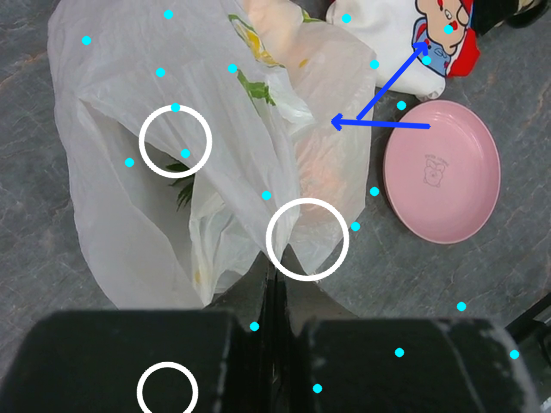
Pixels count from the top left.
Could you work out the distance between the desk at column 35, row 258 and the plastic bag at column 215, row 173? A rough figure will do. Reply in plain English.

The distance of the desk at column 35, row 258 from the plastic bag at column 215, row 173 is about 0.31 m.

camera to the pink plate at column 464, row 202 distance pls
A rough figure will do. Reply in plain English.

The camera sees the pink plate at column 464, row 202 at a depth of 0.50 m.

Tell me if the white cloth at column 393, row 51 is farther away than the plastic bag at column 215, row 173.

yes

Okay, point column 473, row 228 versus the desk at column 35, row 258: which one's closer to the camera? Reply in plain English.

In the comparison between point column 473, row 228 and the desk at column 35, row 258, the closer to the camera is the desk at column 35, row 258.

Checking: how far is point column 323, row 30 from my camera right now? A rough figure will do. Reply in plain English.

The depth of point column 323, row 30 is 0.36 m.

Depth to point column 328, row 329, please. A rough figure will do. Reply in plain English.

Measured from the camera, point column 328, row 329 is 0.03 m away.

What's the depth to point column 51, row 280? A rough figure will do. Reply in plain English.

The estimated depth of point column 51, row 280 from the camera is 0.35 m.

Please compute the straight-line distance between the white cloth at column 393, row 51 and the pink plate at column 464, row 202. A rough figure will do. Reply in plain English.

The pink plate at column 464, row 202 lies at a distance from the white cloth at column 393, row 51 of about 0.25 m.

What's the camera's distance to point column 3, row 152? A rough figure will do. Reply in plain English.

The camera is separated from point column 3, row 152 by 0.34 m.

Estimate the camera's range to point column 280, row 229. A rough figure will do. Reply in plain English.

The range from the camera to point column 280, row 229 is 0.13 m.

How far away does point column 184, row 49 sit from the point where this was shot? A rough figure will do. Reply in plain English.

The range from the camera to point column 184, row 49 is 0.16 m.

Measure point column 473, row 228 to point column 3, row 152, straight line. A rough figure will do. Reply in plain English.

As the crow flies, point column 473, row 228 to point column 3, row 152 is 0.58 m.

